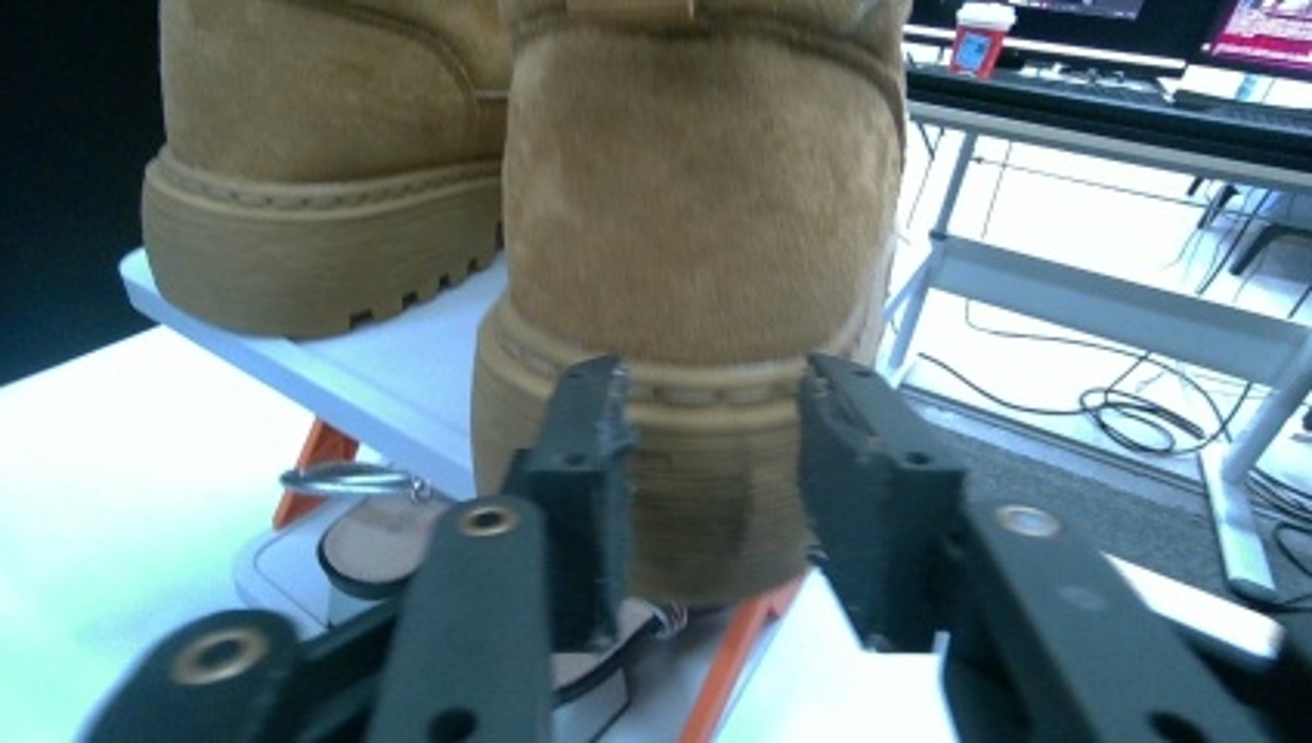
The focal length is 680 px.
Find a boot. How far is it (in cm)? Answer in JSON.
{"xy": [707, 122], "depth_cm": 11.4}
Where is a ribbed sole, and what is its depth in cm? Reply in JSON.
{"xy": [298, 261], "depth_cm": 19.5}
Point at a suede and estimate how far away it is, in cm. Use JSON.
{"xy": [326, 91], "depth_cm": 18.4}
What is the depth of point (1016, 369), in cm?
186.6
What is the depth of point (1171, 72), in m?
1.286
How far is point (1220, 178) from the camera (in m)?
0.787
